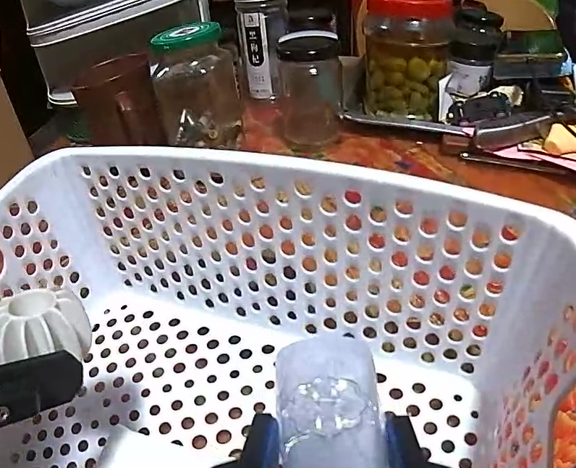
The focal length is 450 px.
Q1. Point (x=255, y=279) and point (x=484, y=67): which of them is farther from the lens?
A1. Point (x=484, y=67) is more distant.

Q2. i need the depth for point (x=226, y=106)
A2. Its depth is about 0.400 m.

Q3. Point (x=79, y=175) is how far from the camera?
A3. Point (x=79, y=175) sits about 0.257 m away.

Q4. which of point (x=453, y=385) and point (x=339, y=77) does the camera see from farther away
A4. Point (x=339, y=77) is deeper.

Q5. What distance is point (x=514, y=159) from the camera at?
A5. Depth: 0.396 m.

Q6. Quick check: how far is point (x=453, y=385) from point (x=226, y=106)?
A6. It comes to 0.306 m.

